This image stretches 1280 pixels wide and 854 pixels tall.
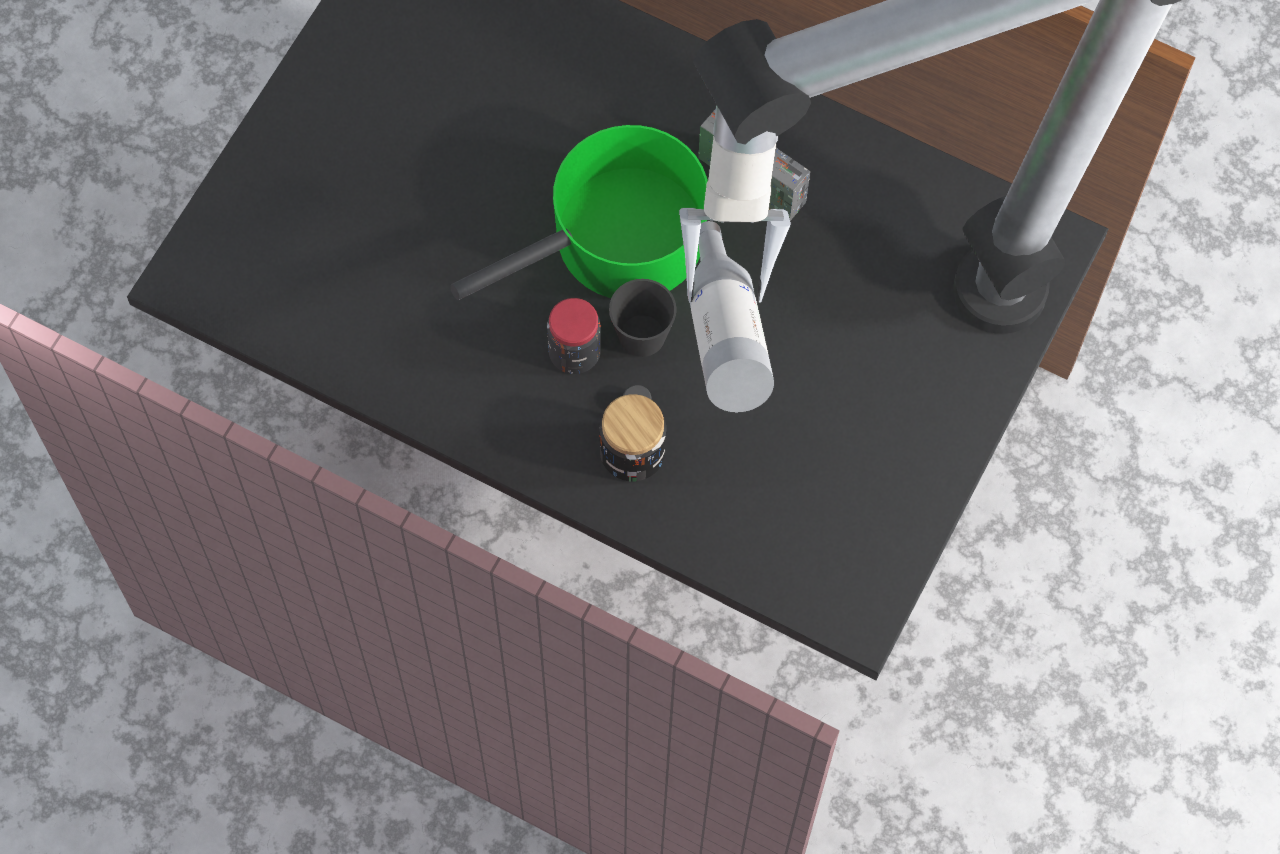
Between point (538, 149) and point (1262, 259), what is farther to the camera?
point (1262, 259)

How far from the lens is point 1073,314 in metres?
4.258

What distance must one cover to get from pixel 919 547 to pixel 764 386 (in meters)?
0.492

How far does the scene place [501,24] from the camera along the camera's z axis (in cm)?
378.1

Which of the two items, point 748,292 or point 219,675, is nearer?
point 748,292

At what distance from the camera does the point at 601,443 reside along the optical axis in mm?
3486

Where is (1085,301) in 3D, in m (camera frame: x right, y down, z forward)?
(0.672, -0.189, 4.201)

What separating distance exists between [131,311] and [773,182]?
134.0cm

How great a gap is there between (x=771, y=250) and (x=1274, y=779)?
152.8 cm

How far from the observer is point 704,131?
3628 mm

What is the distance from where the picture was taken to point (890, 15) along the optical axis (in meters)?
2.956

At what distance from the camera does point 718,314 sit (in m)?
3.153

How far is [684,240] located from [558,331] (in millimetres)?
397

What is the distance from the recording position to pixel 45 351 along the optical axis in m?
3.226

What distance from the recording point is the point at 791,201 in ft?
11.875

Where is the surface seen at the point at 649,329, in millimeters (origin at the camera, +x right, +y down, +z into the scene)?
(12, -126, 3612)

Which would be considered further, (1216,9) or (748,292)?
(1216,9)
